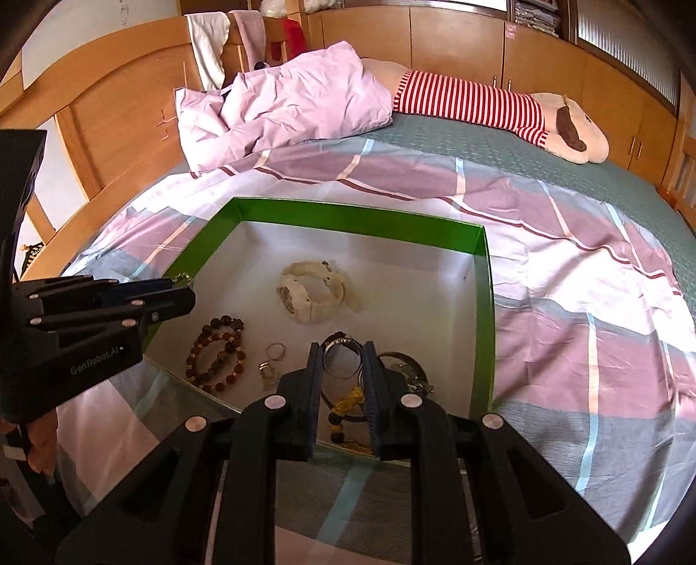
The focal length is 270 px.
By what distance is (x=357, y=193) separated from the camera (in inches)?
15.43

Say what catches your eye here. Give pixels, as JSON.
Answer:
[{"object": "plain silver ring", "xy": [343, 357]}]

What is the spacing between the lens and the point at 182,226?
15.28 inches

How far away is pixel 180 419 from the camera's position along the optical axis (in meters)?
0.18

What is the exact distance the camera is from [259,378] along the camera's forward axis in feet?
0.70

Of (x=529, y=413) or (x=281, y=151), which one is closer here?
(x=529, y=413)

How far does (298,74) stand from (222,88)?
25.5 cm

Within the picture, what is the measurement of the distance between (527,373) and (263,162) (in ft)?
1.82

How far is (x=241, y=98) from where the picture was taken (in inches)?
19.51

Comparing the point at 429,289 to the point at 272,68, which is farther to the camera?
the point at 272,68

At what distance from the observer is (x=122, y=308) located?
9.4cm

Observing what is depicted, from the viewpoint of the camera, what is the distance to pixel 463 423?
0.223ft

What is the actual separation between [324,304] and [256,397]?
0.10 metres

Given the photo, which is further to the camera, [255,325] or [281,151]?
[281,151]

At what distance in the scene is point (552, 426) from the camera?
0.15 meters

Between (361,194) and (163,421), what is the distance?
389 mm

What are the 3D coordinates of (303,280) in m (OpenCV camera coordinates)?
(-0.036, -0.002, 0.240)

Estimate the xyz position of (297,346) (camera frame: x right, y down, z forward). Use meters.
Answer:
(-0.041, 0.056, 0.232)
